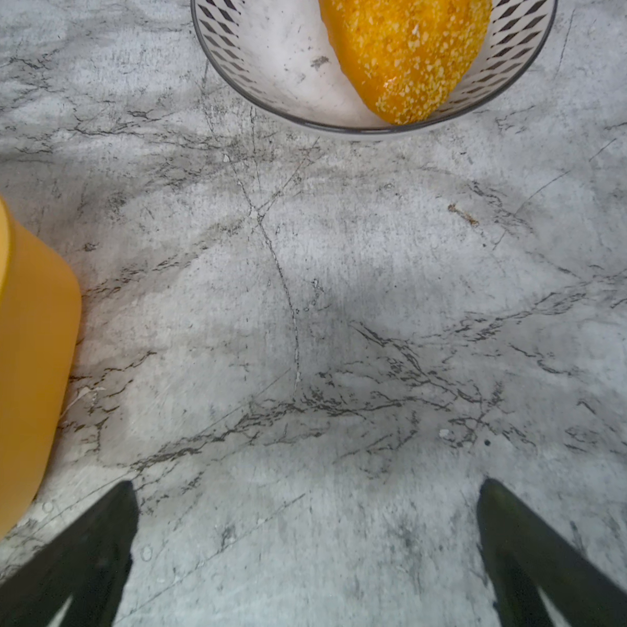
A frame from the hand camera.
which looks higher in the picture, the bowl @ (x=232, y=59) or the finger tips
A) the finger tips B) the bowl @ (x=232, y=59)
B
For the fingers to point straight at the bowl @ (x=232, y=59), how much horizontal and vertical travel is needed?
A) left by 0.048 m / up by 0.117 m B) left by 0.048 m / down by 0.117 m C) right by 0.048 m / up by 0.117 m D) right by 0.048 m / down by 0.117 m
A
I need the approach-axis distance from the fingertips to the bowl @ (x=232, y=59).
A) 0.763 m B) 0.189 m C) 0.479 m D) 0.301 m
B
